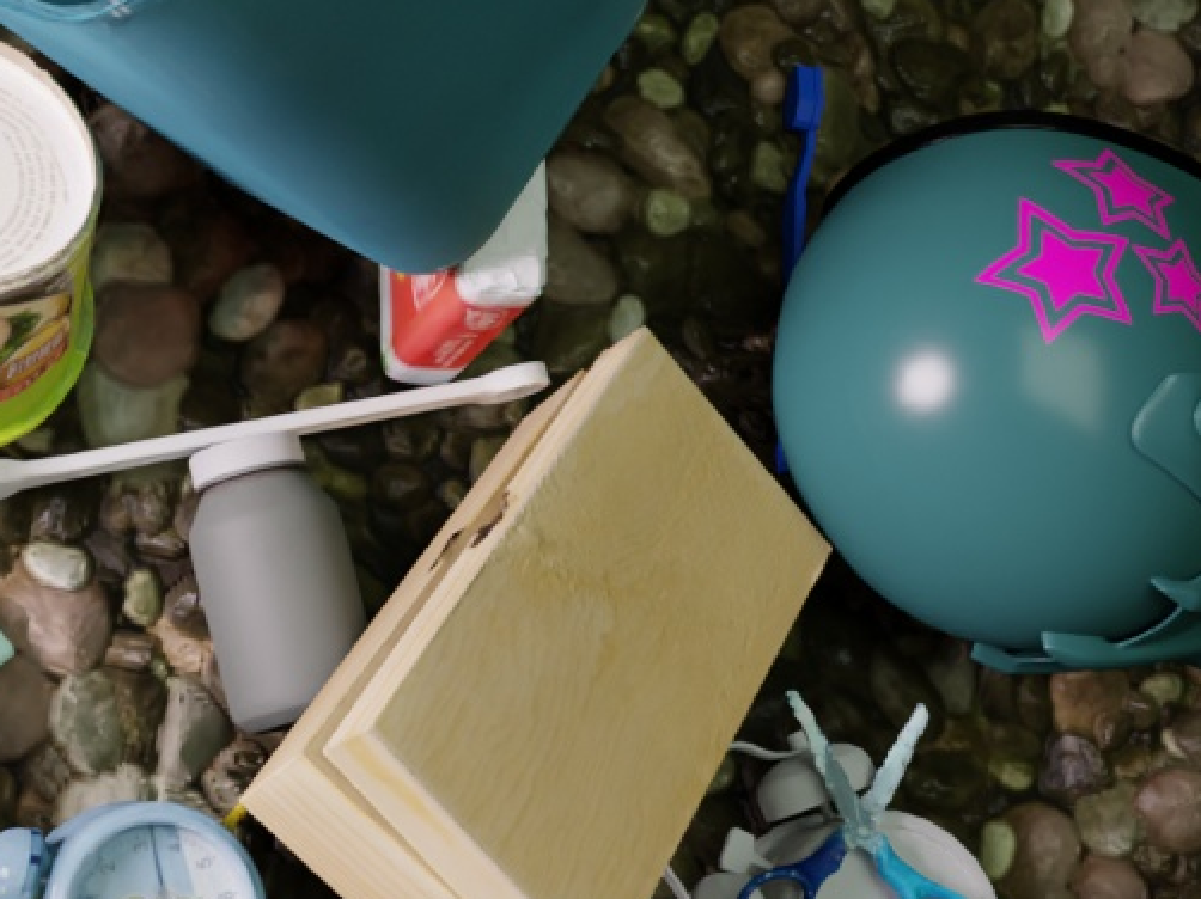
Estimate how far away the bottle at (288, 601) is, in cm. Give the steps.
Endpoints: (219, 443), (290, 726)
Physical size ≈ 11.1 cm
Size in the image = √((290 - 219)² + (726 - 443)²) = 292 px
Focal length ≈ 2200 px
Distance from the camera = focal length · physical size / size in the image = 2200 · 11.1 / 292 = 83.6 cm
